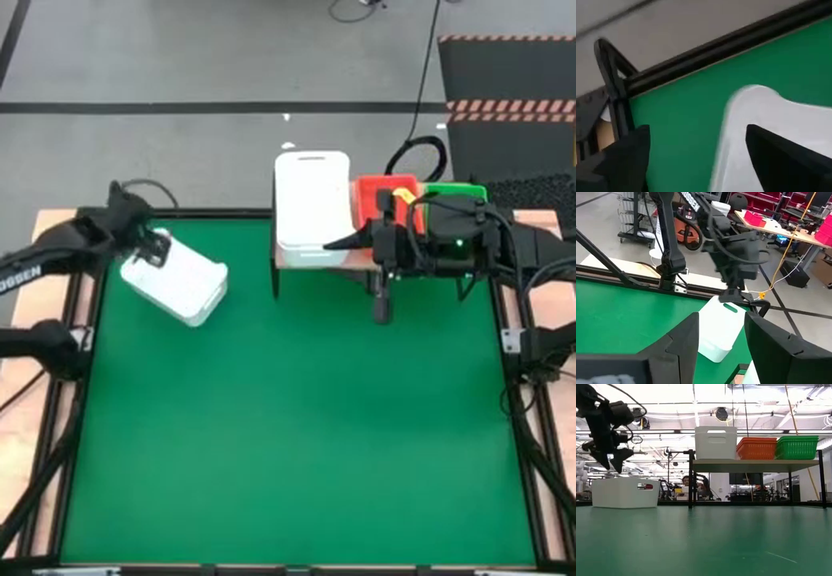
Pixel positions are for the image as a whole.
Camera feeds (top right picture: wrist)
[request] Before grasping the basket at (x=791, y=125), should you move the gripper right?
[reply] yep
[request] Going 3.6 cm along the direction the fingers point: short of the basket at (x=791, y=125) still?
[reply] yep
